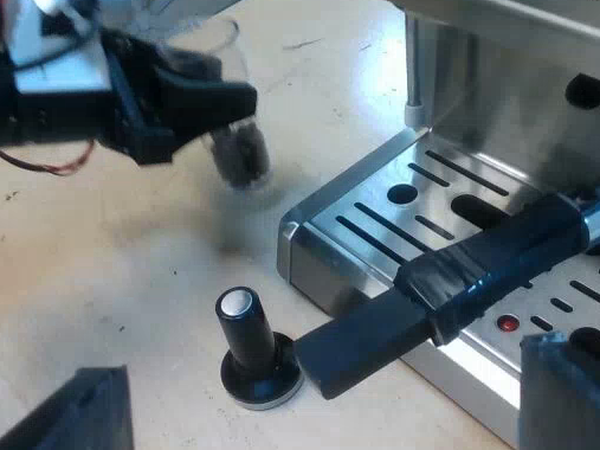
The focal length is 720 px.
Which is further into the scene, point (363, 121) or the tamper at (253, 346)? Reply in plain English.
Between the tamper at (253, 346) and point (363, 121), the one that lies farther from the camera is point (363, 121).
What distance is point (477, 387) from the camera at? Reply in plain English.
Point (477, 387) has a depth from the camera of 35.6 centimetres.
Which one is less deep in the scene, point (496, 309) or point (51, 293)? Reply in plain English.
In the depth comparison of point (496, 309) and point (51, 293), the closer one is point (496, 309).
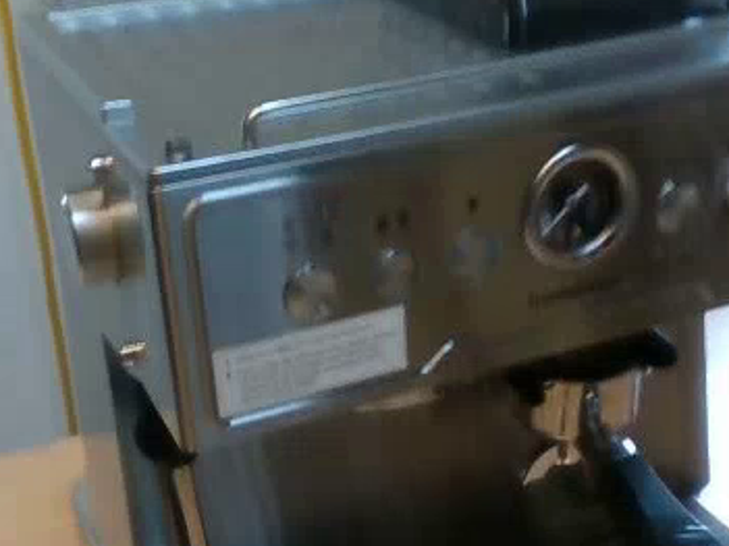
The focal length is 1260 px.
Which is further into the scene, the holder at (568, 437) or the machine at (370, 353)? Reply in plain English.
Between the machine at (370, 353) and the holder at (568, 437), the one that lies farther from the camera is the holder.
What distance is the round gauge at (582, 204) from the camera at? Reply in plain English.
The round gauge at (582, 204) has a depth from the camera of 44.3 centimetres.
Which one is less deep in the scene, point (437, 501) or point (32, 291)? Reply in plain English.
In the depth comparison of point (437, 501) and point (32, 291), the closer one is point (437, 501).
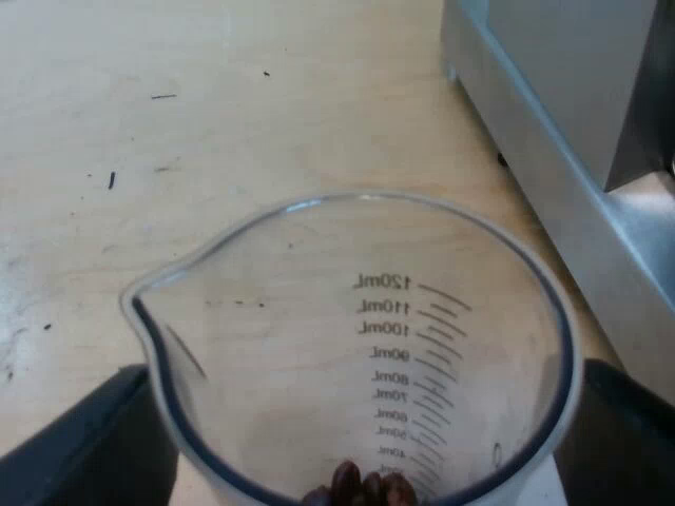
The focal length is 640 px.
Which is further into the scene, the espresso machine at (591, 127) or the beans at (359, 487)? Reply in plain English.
Between the beans at (359, 487) and the espresso machine at (591, 127), the one that lies farther from the camera is the espresso machine.
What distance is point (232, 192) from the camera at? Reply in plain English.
Point (232, 192) has a depth from the camera of 28.0 centimetres.
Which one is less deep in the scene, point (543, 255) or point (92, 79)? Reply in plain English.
In the depth comparison of point (543, 255) and point (92, 79), the closer one is point (543, 255).
